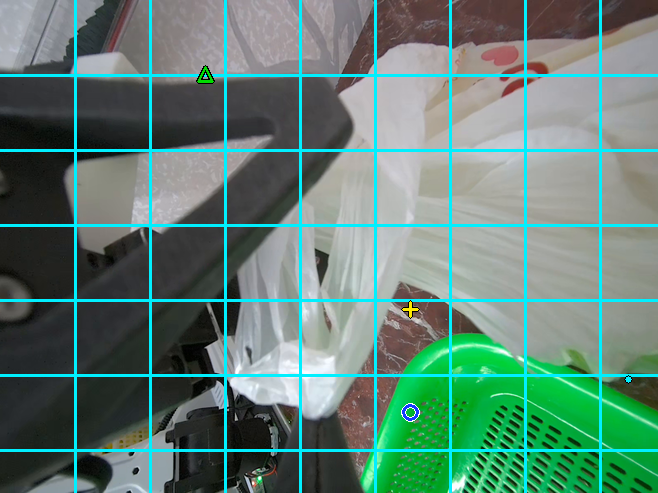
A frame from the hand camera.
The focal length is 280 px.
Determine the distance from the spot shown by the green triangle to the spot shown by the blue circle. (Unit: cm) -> about 54.4 centimeters
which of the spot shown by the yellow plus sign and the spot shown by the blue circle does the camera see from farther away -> the spot shown by the yellow plus sign
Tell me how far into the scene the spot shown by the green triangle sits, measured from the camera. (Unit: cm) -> about 46.7 centimeters
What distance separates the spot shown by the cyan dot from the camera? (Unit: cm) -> about 21.6 centimeters
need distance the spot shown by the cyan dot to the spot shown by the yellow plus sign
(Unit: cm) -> about 17.4 centimeters
